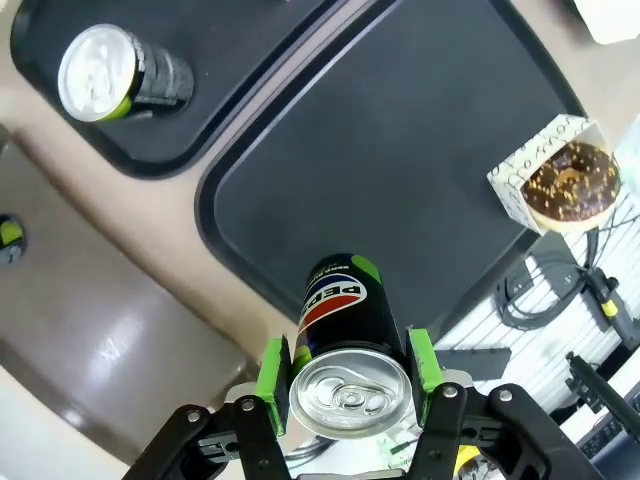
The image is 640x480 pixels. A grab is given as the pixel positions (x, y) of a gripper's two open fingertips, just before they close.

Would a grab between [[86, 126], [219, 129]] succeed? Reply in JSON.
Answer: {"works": false, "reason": "slips"}

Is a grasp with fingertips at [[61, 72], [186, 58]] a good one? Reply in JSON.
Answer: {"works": true}

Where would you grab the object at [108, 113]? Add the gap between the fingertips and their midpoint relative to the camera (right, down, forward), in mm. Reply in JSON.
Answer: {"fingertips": [[103, 137], [135, 19]], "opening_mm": 75, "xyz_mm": [-121, -100, 177]}

